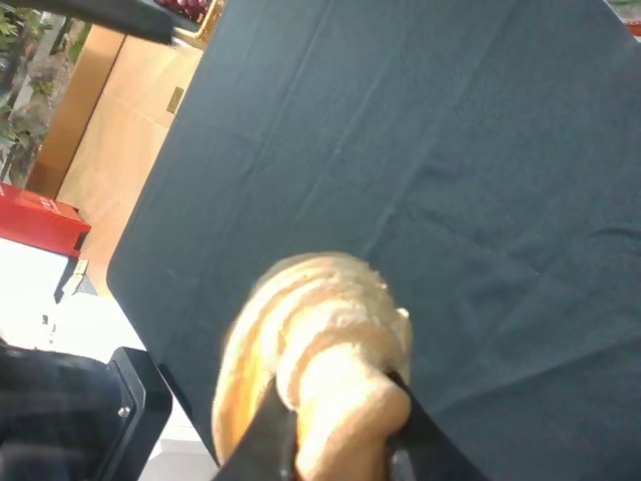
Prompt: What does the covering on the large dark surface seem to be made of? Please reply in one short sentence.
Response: It seems to be made of fabric.

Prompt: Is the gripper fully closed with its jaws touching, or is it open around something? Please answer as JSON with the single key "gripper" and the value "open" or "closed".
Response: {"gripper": "open"}

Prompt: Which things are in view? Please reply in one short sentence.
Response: A twisted golden-brown item, a dark cloth, a red box, black mechanical parts, a wooden surface and some greenery are in view.

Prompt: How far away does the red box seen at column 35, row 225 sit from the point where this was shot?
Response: 292.4 cm

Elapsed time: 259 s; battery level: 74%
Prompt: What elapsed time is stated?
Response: 259 s

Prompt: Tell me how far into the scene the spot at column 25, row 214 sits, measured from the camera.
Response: 288.7 cm

